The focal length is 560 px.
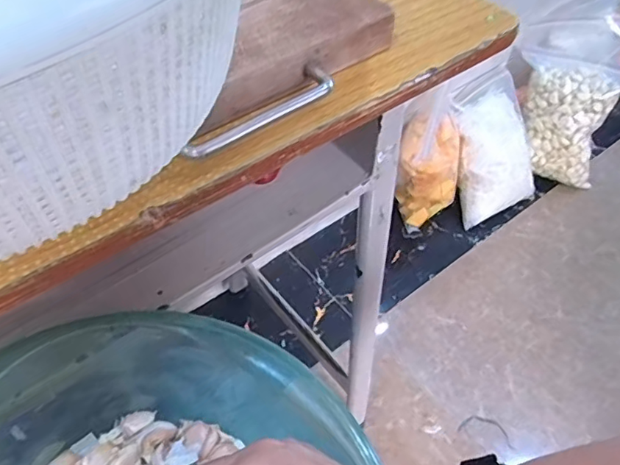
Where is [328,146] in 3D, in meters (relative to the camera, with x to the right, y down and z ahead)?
(0.016, -0.077, 0.498)

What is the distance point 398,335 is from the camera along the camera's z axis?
3.367 feet

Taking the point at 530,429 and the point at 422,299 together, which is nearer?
the point at 530,429

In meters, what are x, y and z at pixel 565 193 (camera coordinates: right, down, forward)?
(0.567, -0.086, 1.234)

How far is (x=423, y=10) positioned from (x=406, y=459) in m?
0.728

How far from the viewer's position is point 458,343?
103.1 centimetres

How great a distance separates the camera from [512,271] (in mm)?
1126

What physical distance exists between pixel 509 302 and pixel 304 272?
0.407m

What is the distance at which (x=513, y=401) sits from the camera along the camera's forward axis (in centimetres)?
96.0

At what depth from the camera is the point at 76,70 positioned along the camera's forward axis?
0.155m

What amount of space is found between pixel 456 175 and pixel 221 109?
3.103 feet

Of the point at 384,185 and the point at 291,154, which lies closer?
the point at 291,154

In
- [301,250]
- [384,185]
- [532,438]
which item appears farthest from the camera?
[301,250]

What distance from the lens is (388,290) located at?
1.094 meters

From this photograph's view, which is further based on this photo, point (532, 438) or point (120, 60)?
point (532, 438)

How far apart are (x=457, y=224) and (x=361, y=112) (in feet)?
3.038

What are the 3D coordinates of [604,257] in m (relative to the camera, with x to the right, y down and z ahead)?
(0.598, 0.051, 1.127)

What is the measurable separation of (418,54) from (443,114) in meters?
0.827

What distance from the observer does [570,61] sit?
46.49 inches

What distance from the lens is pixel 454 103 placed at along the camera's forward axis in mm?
1161

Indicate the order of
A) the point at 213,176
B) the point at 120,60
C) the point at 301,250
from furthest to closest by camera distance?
the point at 301,250 → the point at 213,176 → the point at 120,60

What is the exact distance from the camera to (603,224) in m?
1.186

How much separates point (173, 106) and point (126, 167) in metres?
0.029
